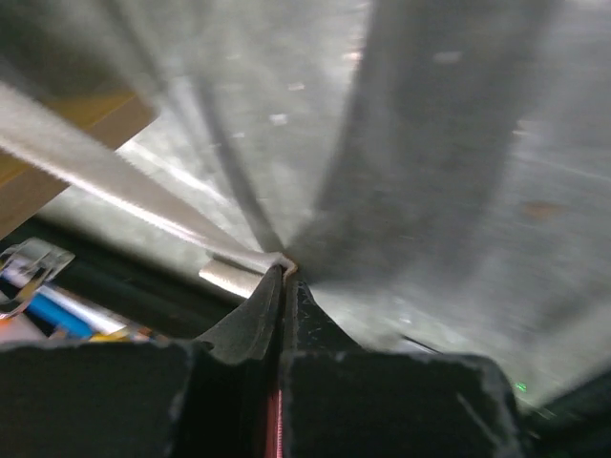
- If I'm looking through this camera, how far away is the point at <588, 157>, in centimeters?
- about 7.6 centimetres
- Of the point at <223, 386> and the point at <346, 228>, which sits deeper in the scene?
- the point at <346, 228>
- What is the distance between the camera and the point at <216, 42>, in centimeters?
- about 8.9 centimetres
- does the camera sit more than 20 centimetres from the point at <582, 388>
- no
